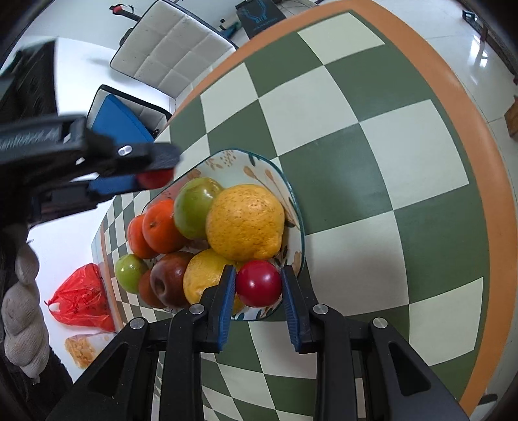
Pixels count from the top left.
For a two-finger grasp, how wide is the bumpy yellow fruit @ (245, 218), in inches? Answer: 2.1 inches.
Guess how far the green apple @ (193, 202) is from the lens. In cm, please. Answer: 16.0 centimetres.
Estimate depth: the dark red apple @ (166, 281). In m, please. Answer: 0.173 metres.
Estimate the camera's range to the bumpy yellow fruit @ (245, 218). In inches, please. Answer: 4.8 inches.
